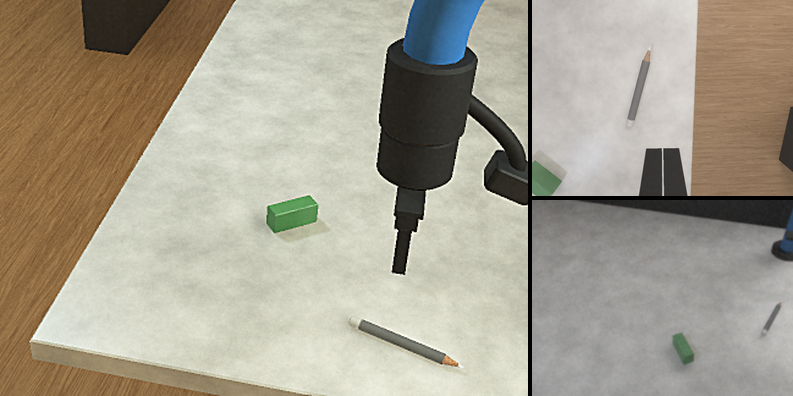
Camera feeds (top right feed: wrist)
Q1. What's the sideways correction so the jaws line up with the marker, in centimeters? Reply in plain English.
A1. About 3.4 cm to the left.

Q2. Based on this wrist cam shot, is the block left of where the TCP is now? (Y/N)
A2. Y.

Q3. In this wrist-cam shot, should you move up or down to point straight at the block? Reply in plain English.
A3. Head down to aim at the block.

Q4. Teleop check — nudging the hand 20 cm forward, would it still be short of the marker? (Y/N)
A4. N.

